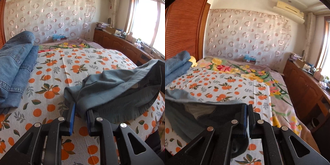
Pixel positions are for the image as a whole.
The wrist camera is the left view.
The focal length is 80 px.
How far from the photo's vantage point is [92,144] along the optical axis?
3.91 inches

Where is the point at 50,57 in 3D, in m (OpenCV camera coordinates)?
(-0.120, -0.097, 0.269)

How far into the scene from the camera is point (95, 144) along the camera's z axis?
0.101 meters

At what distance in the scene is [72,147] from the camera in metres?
0.093

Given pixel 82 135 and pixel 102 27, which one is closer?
pixel 82 135

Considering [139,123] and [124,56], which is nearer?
[139,123]

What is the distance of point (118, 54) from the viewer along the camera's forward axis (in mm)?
389

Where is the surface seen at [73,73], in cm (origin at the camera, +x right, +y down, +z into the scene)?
(-2.4, -2.6, 21.8)

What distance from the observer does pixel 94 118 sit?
80 mm

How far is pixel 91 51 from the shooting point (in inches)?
13.47

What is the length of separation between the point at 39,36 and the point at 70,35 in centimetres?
72.5

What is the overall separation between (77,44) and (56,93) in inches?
43.96

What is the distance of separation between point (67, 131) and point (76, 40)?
131.8 cm

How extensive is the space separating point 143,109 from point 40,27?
191.2 centimetres

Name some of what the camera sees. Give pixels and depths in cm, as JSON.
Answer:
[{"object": "small box", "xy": [59, 38], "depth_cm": 146.0}, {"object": "orange-print sheet", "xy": [70, 63], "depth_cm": 24.9}]

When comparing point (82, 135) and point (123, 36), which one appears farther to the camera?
point (123, 36)

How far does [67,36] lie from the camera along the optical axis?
1.584 meters

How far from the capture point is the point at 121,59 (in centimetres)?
34.4
